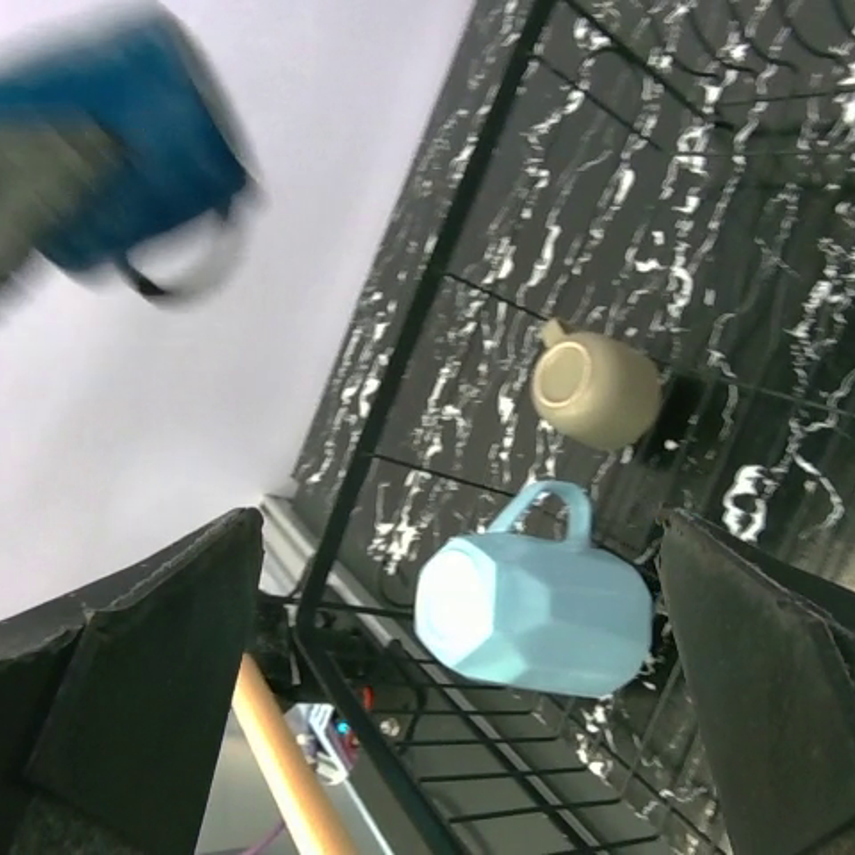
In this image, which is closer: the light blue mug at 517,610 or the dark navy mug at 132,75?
the dark navy mug
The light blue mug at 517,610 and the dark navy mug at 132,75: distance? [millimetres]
265 mm
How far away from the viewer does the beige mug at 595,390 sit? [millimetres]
385 mm
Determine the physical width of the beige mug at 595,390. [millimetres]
76 mm
